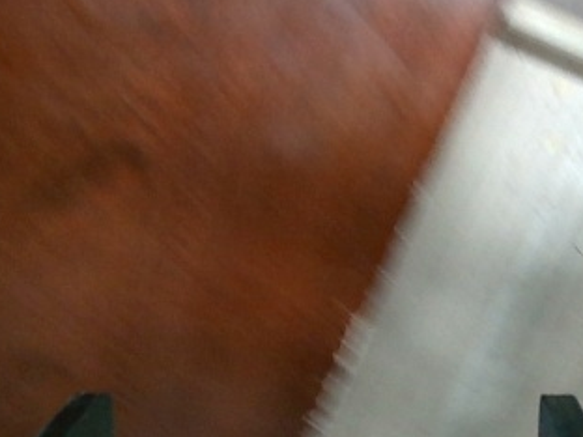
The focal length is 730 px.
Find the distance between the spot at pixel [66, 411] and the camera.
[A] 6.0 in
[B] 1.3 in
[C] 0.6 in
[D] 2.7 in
A
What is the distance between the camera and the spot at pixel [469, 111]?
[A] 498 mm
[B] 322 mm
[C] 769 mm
B
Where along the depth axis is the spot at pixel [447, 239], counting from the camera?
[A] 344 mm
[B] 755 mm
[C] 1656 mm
A
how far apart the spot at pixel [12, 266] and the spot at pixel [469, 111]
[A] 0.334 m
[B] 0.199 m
B
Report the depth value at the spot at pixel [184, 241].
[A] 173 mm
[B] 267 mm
B
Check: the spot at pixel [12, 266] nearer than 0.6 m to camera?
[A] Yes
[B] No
A
